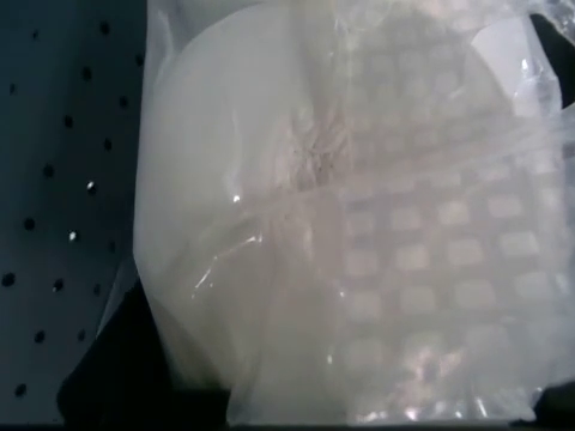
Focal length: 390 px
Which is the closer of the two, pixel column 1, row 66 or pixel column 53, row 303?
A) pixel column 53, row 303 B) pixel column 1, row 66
B)
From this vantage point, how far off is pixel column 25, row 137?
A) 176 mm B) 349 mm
A)
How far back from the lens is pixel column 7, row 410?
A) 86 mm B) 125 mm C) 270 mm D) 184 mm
D)
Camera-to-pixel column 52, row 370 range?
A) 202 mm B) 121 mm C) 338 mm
A)
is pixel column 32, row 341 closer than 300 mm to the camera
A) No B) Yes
B)
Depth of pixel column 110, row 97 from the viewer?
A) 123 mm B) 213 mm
B)
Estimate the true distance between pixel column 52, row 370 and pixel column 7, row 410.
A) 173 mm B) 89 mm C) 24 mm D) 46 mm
C)
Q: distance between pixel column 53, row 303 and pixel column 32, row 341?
19 mm.
